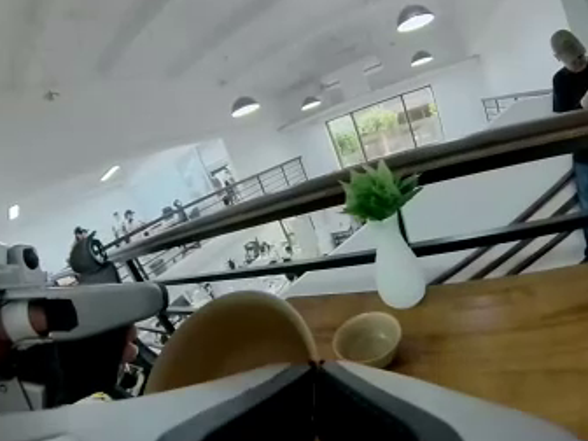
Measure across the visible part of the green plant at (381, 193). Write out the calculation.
Physical size ≈ 9.8 cm
Edge pixels: (373, 167), (389, 217)
Size in the image = √((389 − 373)² + (217 − 167)²) = 52 px
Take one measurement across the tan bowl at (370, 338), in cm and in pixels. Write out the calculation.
Physical size ≈ 11.5 cm
Edge pixels: (338, 330), (398, 344)
Size in the image = √((398 − 338)² + (344 − 330)²) = 62 px
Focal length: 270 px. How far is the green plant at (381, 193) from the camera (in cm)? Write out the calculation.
Distance from the camera = focal length × physical size / size in the image = 270 × 9.8 / 52 = 50.9 cm
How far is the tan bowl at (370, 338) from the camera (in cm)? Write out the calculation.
Distance from the camera = focal length × physical size / size in the image = 270 × 11.5 / 62 = 50.1 cm
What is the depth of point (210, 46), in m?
4.065
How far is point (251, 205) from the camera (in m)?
0.817
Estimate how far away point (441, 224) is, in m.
2.158
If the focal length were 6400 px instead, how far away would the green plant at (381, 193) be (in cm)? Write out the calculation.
Distance from the camera = focal length × physical size / size in the image = 6400 × 9.8 / 52 = 1206.2 cm
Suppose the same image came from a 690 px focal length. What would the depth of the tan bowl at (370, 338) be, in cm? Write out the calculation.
Distance from the camera = focal length × physical size / size in the image = 690 × 11.5 / 62 = 128.0 cm
